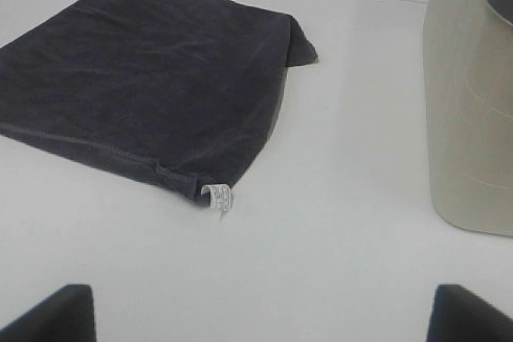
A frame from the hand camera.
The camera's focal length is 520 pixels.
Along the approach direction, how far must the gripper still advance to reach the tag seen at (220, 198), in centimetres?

Roughly 30.4 centimetres.

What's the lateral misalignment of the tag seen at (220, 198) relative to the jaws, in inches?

Best guess: 1.1 inches to the left.

